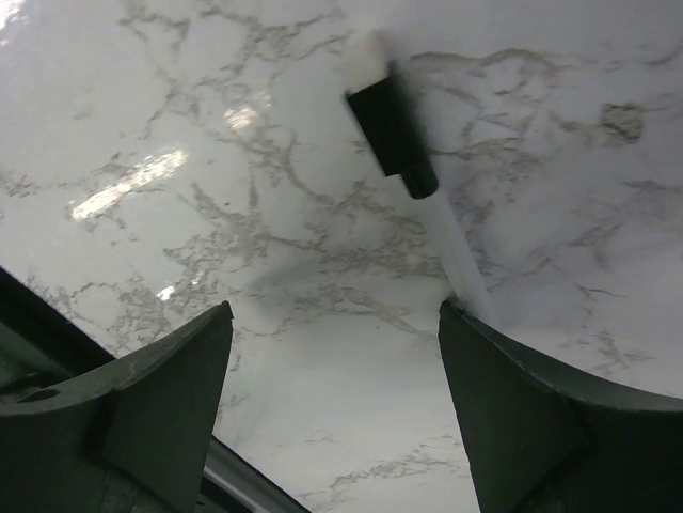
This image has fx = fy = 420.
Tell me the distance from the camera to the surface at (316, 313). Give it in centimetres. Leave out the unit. 16.3
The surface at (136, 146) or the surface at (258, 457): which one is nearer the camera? surface at (136, 146)
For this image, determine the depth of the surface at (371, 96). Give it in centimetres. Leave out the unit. 9.7
